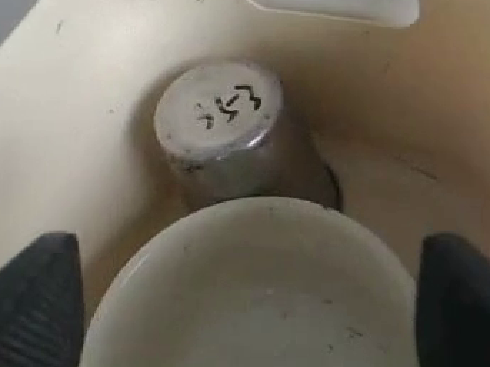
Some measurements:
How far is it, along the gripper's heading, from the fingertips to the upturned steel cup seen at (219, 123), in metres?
0.161m

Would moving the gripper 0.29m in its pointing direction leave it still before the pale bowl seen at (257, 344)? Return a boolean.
false

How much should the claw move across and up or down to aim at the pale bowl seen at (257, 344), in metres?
0.005m right / 0.130m down

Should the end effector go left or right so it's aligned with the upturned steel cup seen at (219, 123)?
left

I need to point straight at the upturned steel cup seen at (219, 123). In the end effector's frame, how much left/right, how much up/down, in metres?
0.011m left / 0.040m down

